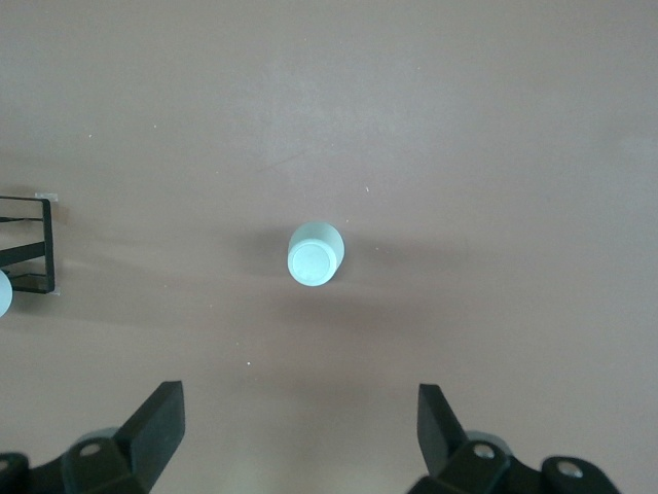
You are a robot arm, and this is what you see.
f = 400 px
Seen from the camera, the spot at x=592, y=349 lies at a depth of fifty-five centimetres.
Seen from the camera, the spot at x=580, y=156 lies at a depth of fifty centimetres.
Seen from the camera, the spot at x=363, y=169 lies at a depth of fifty-one centimetres.
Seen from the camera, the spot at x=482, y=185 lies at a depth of fifty-one centimetres.
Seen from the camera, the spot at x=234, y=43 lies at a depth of forty-nine centimetres.
